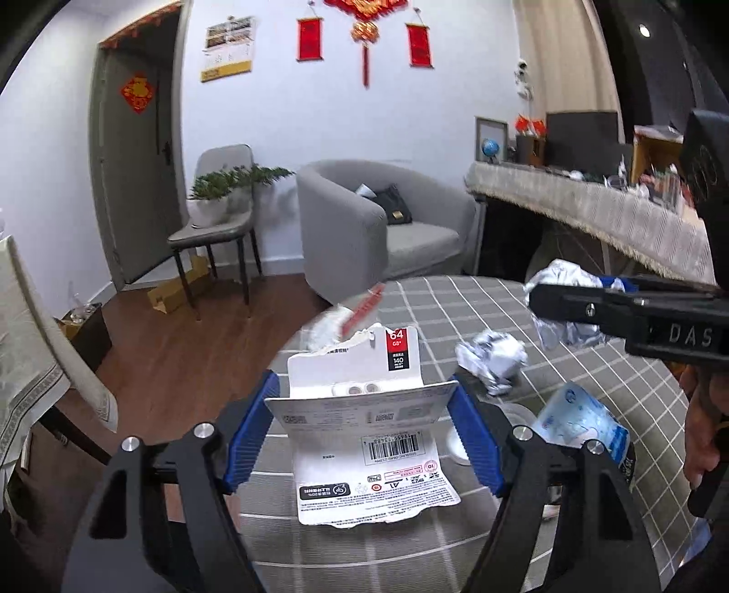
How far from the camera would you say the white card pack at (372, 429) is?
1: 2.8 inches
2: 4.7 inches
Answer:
2: 4.7 inches
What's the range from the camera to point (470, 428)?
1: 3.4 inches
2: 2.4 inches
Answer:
1: 3.4 inches
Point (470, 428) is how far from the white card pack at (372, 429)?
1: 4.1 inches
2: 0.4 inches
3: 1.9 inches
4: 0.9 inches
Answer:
3: 1.9 inches
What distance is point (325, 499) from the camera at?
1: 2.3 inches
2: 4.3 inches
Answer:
2: 4.3 inches
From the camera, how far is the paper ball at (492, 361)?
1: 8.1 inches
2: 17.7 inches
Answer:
1: 8.1 inches
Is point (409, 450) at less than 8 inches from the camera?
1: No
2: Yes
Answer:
2: Yes
